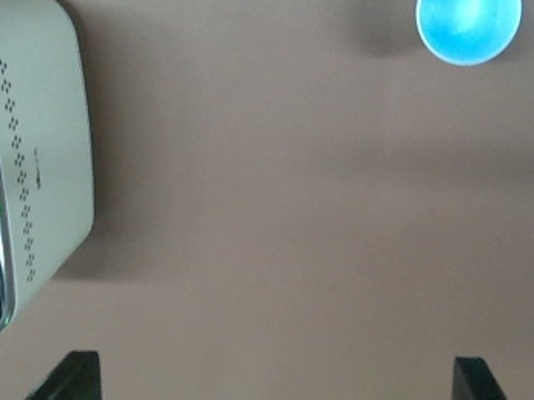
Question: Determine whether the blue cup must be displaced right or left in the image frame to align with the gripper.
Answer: left

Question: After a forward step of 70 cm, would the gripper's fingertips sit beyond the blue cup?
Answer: yes

